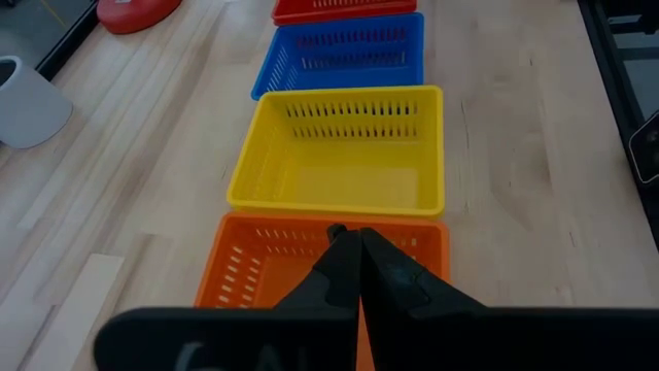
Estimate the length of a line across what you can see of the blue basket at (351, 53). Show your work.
Actual size ≈ 15.4 cm
Edges: (264, 63), (423, 48)
Size in the image = √((423 - 264)² + (63 - 48)²) = 160 px
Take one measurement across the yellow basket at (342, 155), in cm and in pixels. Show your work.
Actual size ≈ 15.6 cm
Edges: (242, 151), (443, 151)
Size in the image = 443 - 242 = 201 px
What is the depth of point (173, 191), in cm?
35.0
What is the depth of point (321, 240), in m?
0.247
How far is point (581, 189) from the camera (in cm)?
27.2
